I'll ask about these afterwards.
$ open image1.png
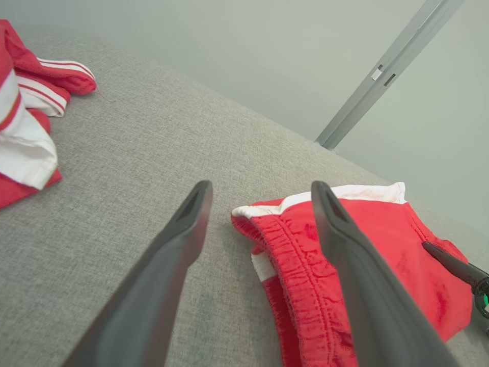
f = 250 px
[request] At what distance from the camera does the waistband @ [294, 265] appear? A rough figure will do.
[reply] approx. 15 centimetres
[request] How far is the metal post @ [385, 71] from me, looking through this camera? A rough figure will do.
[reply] approx. 60 centimetres
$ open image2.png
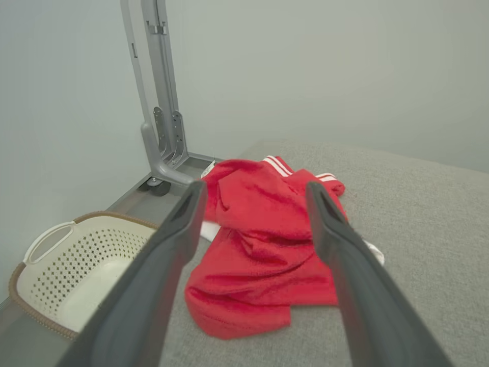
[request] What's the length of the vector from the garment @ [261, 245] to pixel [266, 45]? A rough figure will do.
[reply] approx. 60 centimetres
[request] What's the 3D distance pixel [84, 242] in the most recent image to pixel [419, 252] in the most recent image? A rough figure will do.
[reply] approx. 67 centimetres
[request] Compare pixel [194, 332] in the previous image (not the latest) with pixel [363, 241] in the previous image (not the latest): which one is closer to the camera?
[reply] pixel [363, 241] in the previous image (not the latest)
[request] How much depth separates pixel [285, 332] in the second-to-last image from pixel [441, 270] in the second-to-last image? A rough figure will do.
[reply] approx. 12 centimetres
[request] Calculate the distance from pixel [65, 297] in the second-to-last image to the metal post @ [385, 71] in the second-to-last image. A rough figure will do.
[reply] approx. 74 centimetres
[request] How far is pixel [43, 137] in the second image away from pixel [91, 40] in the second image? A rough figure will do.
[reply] approx. 24 centimetres
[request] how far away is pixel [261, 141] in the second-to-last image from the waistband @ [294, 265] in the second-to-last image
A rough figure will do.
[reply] approx. 19 centimetres
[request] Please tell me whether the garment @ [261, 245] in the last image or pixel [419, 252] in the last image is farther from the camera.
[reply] pixel [419, 252] in the last image
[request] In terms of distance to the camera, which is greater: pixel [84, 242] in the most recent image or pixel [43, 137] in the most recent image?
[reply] pixel [84, 242] in the most recent image
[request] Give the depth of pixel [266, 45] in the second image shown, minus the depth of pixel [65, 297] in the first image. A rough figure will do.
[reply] 51 centimetres
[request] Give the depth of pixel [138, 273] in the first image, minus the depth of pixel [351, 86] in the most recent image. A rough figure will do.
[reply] -56 centimetres
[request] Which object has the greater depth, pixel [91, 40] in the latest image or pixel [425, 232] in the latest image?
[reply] pixel [91, 40] in the latest image
